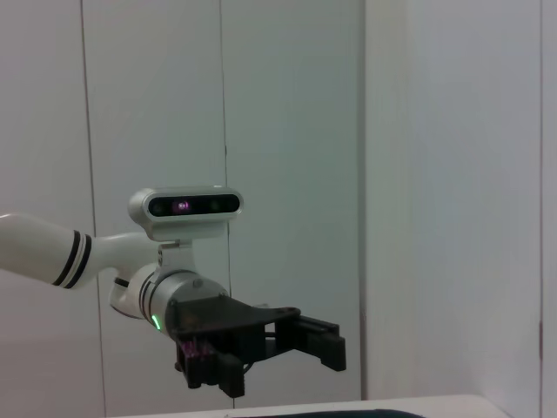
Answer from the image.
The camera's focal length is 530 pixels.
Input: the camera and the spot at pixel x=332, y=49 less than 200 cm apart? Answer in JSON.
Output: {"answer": true}
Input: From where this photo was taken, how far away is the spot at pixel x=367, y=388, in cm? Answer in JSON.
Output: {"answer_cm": 135.2}
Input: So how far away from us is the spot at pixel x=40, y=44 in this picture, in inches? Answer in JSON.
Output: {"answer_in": 46.5}
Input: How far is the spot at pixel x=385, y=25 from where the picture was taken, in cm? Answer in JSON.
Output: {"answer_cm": 102.3}
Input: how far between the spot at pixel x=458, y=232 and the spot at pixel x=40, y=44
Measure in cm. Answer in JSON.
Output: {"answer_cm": 97.6}
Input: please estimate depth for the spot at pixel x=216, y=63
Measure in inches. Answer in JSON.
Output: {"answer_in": 46.8}
